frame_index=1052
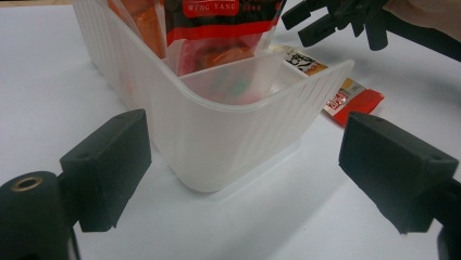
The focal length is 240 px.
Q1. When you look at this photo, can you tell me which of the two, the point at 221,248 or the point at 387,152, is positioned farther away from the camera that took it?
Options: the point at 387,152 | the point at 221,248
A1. the point at 221,248

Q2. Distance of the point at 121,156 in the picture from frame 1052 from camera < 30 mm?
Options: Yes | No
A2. No

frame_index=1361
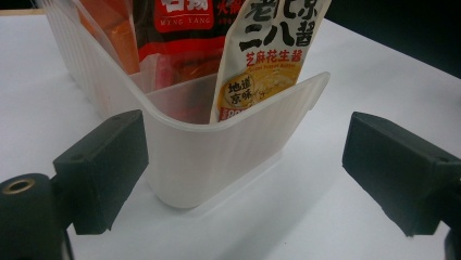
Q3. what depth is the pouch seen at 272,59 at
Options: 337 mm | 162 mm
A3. 162 mm

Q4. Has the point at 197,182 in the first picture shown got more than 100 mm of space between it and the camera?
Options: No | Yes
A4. Yes

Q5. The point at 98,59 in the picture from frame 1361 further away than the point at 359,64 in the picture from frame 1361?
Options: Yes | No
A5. No

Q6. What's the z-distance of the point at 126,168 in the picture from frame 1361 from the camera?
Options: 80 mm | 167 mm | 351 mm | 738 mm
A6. 80 mm

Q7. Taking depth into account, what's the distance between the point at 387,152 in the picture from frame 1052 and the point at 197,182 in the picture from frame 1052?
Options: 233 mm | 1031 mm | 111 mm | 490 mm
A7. 111 mm

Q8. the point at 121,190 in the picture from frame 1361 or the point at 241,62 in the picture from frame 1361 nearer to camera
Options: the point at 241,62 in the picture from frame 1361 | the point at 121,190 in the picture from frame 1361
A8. the point at 121,190 in the picture from frame 1361

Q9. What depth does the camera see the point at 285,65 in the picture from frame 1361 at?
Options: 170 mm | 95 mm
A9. 170 mm

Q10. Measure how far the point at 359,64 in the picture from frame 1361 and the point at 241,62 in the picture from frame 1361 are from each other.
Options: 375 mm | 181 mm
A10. 375 mm

